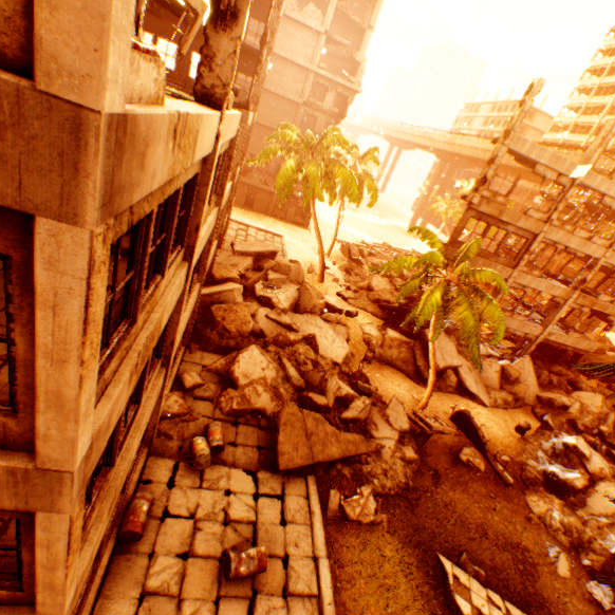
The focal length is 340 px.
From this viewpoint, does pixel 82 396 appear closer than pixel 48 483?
Yes

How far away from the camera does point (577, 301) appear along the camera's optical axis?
22127mm

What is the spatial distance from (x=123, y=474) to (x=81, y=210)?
5832 mm

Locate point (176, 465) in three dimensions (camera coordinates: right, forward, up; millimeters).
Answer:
(-3896, 10222, -4719)

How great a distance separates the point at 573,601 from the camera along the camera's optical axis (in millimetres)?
11451

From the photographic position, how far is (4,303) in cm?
459

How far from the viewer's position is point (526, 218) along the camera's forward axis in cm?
1884

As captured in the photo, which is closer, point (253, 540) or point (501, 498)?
point (253, 540)

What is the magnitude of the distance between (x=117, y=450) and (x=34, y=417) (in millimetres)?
3257

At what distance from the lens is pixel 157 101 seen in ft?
9.80

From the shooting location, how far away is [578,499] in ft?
49.5

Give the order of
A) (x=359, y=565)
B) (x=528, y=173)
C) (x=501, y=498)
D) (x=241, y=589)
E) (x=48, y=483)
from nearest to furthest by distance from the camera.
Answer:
1. (x=48, y=483)
2. (x=241, y=589)
3. (x=359, y=565)
4. (x=501, y=498)
5. (x=528, y=173)

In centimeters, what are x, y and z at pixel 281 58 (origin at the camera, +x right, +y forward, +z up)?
(-252, 3276, 2432)

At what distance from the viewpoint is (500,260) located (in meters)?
20.2

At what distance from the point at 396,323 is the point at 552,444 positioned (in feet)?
35.8

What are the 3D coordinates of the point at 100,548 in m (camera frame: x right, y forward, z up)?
(-4.19, 6.99, -4.90)

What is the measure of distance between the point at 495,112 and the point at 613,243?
75365 millimetres

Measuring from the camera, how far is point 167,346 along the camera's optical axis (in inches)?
329

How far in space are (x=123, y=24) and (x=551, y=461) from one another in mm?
21929

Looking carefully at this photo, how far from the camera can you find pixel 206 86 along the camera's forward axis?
5.80 m

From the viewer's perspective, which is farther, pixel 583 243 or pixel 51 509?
pixel 583 243

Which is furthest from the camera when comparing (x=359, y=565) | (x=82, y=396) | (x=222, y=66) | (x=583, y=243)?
(x=583, y=243)

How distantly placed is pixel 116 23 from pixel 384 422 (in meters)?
15.5
